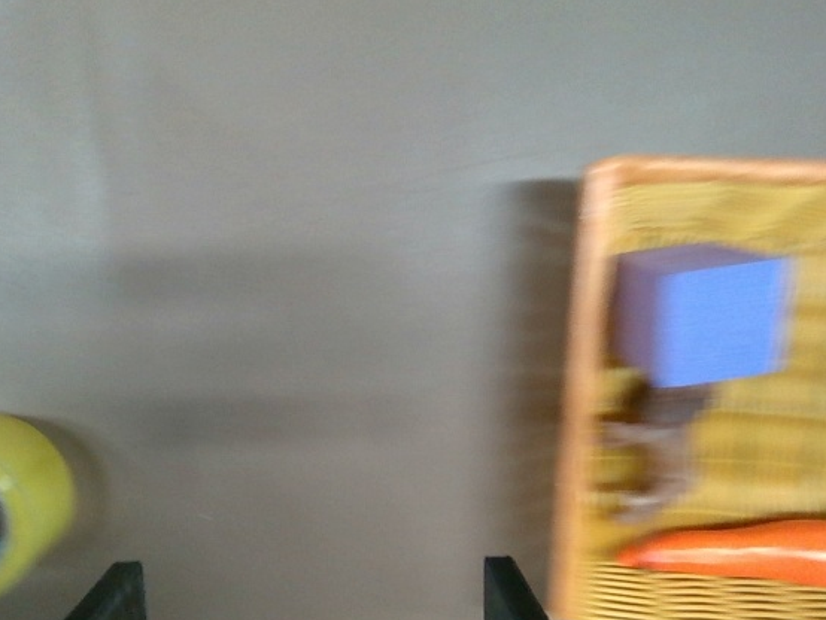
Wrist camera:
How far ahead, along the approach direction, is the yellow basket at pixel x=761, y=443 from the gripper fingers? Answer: That'd be 19.8 cm.
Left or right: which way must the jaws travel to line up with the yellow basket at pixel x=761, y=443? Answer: The yellow basket at pixel x=761, y=443? right.
